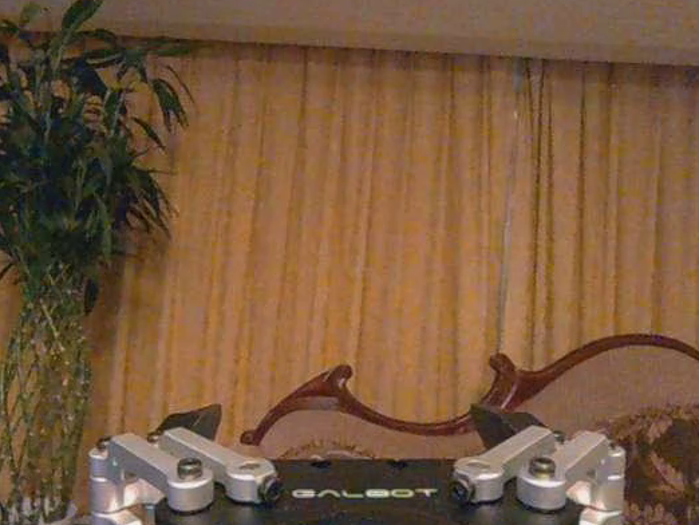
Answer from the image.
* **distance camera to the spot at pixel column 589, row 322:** 2.42 m.
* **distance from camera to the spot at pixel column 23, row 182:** 1.61 m.
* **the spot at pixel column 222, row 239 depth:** 2.42 m.
